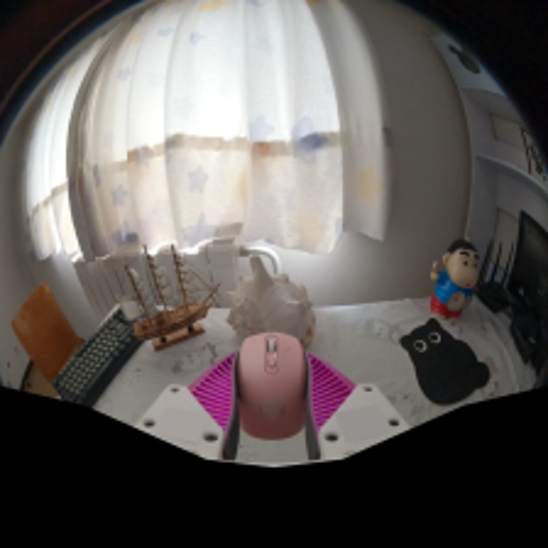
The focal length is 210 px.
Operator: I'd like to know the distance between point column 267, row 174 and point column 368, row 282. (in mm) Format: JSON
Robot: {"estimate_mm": 561}
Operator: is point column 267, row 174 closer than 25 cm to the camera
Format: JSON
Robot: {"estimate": false}
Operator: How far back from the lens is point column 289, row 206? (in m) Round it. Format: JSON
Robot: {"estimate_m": 0.57}
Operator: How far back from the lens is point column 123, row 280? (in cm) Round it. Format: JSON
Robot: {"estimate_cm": 70}
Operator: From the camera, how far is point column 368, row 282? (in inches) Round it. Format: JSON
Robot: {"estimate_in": 31}
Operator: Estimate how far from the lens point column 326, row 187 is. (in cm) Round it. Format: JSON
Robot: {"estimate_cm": 50}
